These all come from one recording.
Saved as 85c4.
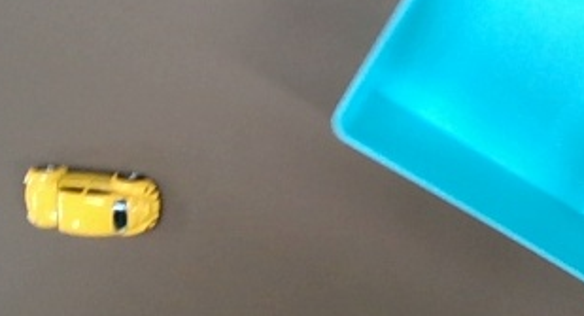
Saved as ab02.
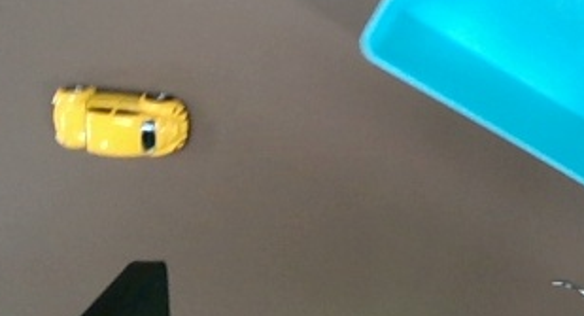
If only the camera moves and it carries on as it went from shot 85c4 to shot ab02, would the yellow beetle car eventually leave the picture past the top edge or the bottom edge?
The top edge.
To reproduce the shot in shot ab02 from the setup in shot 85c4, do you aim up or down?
Down.
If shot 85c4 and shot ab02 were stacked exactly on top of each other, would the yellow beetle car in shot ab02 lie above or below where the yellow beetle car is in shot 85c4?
Above.
